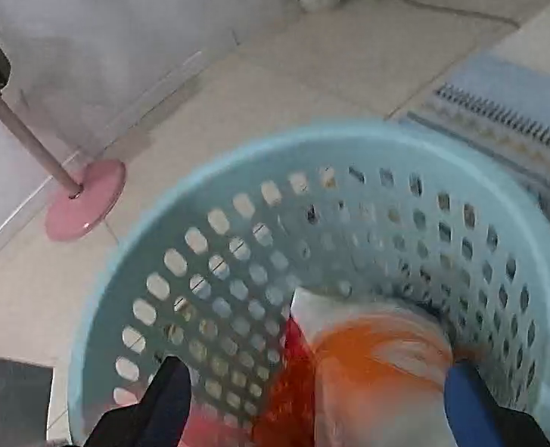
Given the spot at (548, 289) and the spot at (253, 363), return the one farther from the camera.
The spot at (253, 363)
What depth would a depth sensor at the camera report for the spot at (493, 364)? (Unit: centimeters)
About 28.0 cm
For the spot at (463, 249) and the spot at (359, 225), whose distance to the camera is larger?
The spot at (359, 225)
Q: distance between the spot at (403, 30) and the spot at (359, 225)? (Unit: centimeters)
About 141.5 cm
From the camera, how far is the spot at (344, 398)? (Unit: centimeters)
About 22.5 cm
Could you estimate how far the spot at (403, 30) is from the camera? (Unit: centimeters)
About 150.8 cm
